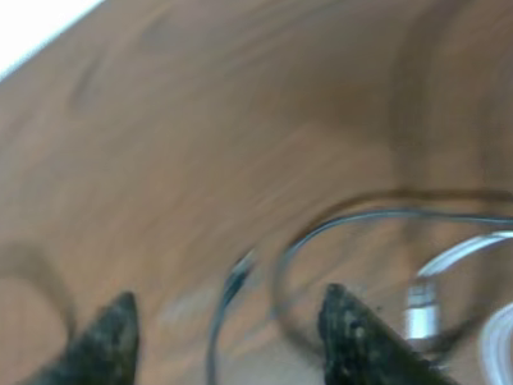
Could you work out how far sideways the hand needs to shift to line up with the wooden side board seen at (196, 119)? Answer: left by 2.1 cm
